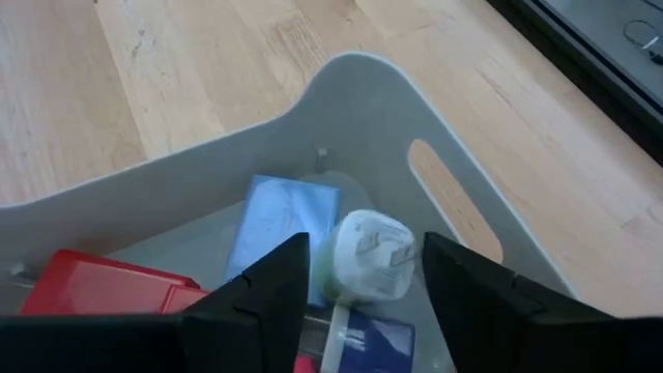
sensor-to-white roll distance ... 11 cm.
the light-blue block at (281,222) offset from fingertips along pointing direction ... 4 cm.
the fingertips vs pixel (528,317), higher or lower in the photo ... Higher.
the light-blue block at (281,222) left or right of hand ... Left.
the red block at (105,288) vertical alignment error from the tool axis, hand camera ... 3 cm down.
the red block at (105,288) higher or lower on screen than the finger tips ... Lower.
